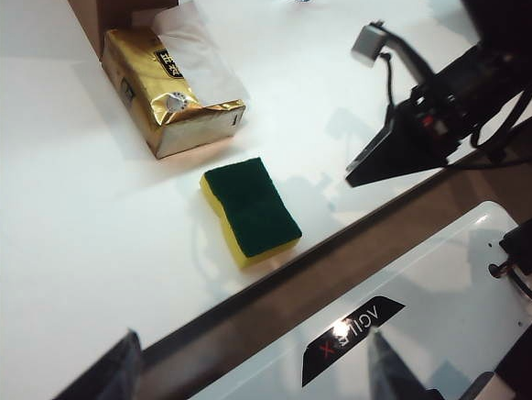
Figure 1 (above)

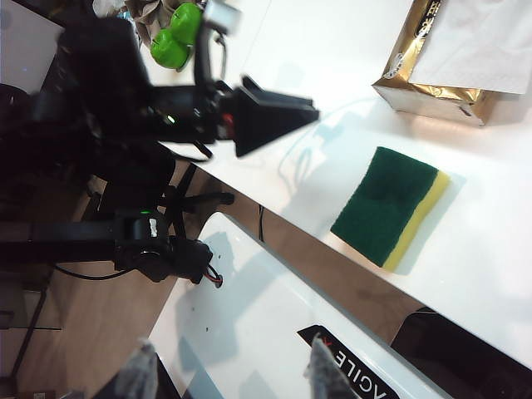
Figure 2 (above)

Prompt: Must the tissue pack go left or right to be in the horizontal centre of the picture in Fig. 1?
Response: Right.

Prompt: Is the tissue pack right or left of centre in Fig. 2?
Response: Right.

